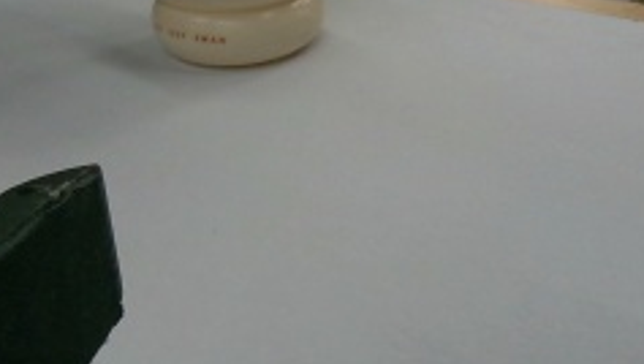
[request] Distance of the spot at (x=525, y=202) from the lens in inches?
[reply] 8.9in
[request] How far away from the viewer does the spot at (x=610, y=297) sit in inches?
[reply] 7.2in
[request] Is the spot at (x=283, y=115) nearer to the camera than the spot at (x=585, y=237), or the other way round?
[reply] the spot at (x=585, y=237)
